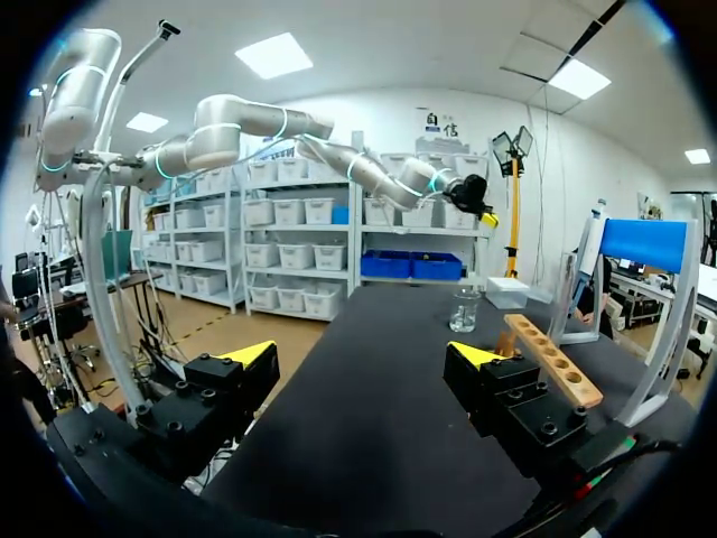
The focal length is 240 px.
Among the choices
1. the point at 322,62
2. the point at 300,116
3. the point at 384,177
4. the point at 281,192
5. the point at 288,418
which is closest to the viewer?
the point at 288,418

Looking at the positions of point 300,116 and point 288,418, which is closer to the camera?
point 288,418

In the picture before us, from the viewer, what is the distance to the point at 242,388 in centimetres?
7.3

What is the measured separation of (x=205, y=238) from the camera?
2.711 m

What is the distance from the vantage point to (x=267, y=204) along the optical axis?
81.08 inches

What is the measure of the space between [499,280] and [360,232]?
1.449 meters

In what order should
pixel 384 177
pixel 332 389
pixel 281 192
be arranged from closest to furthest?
pixel 332 389, pixel 384 177, pixel 281 192

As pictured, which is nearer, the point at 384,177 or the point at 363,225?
the point at 384,177

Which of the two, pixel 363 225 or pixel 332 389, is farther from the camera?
pixel 363 225

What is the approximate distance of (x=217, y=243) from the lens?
2618 millimetres

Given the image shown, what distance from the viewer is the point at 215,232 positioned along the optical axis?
269.1 centimetres

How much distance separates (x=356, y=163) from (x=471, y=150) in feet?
6.857

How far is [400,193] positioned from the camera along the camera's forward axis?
0.717m

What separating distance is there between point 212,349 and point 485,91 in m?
3.822

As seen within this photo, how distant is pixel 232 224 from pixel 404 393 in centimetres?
255.8

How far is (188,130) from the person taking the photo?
2761 mm

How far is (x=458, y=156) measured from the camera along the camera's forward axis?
5.760 feet

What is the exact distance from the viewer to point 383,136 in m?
2.320

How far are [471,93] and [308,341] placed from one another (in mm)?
3165

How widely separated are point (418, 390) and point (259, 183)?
2.352 meters

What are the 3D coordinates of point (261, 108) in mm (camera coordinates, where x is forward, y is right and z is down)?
(486, -267, -405)

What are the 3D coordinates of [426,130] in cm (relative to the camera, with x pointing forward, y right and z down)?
(222.6, 68.5, -142.5)

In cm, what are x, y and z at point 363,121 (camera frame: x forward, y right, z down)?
(232.9, 0.5, -157.4)
